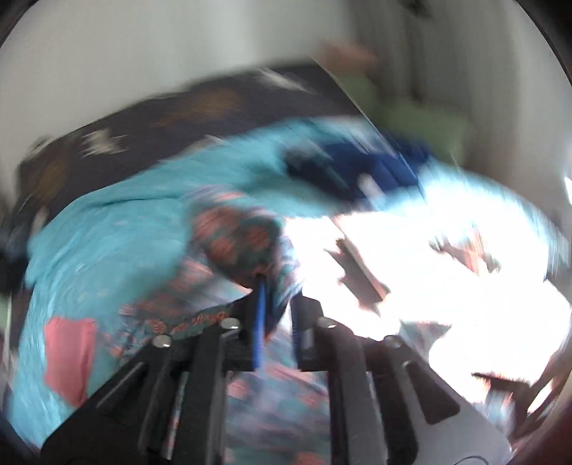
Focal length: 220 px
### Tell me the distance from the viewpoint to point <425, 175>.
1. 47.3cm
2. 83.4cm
1

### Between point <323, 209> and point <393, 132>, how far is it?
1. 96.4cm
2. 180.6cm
1

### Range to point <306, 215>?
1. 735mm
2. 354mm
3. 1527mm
2

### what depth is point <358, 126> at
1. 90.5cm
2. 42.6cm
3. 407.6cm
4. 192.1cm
1

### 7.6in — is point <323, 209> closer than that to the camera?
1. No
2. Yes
1

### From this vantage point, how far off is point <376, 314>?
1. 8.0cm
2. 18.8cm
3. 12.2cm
2

